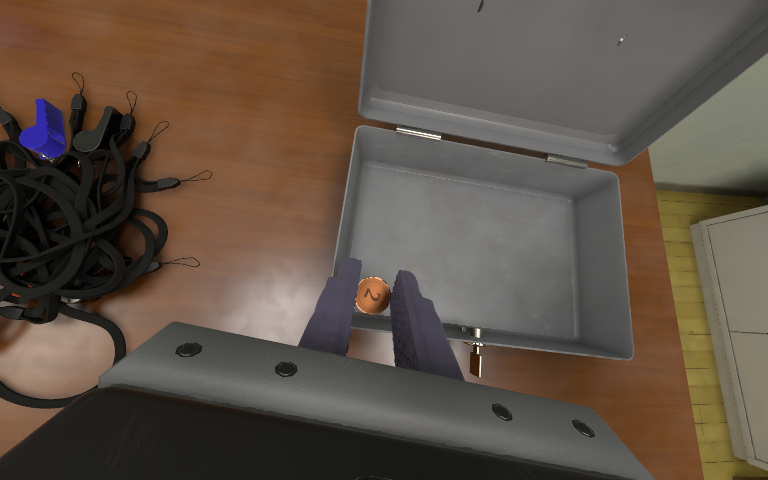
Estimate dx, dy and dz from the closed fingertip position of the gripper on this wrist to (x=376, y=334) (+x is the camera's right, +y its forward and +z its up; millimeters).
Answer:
(-2, 75, -59)

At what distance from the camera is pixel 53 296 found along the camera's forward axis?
208 millimetres

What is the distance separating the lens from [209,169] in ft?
0.896

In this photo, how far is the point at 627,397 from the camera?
0.905ft

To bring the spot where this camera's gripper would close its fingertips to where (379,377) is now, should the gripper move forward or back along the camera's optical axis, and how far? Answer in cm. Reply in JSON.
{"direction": "back", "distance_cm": 11.6}

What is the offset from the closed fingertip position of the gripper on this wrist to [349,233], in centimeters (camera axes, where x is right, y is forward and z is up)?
(-2.7, 8.6, 3.3)

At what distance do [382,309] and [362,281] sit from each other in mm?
22

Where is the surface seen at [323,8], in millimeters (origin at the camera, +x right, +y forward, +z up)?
(-71, 334, 271)

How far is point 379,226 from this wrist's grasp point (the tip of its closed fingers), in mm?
103

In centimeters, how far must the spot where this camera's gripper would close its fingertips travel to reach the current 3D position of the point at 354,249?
9.1

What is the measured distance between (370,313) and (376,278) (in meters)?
0.023

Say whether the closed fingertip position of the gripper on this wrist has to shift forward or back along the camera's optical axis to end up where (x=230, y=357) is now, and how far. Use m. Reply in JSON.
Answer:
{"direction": "back", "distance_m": 0.122}

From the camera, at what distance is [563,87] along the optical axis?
23.2cm

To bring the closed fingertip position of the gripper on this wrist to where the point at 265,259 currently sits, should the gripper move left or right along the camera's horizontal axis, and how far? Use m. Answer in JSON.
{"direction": "left", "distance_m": 0.103}

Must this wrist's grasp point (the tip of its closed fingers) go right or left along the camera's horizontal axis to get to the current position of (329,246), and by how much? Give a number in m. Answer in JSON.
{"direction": "left", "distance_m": 0.047}

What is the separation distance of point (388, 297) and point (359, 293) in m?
0.019

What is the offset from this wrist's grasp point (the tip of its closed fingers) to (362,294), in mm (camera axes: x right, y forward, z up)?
(-9, 0, -8)

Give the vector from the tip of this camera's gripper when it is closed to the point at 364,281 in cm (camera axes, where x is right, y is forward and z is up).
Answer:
(-0.7, 0.2, 0.0)

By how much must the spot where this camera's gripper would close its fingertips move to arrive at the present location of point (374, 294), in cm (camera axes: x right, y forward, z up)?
(-0.1, 0.1, -0.8)

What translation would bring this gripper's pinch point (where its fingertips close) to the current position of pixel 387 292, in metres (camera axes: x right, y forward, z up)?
(0.007, 0.003, -0.007)
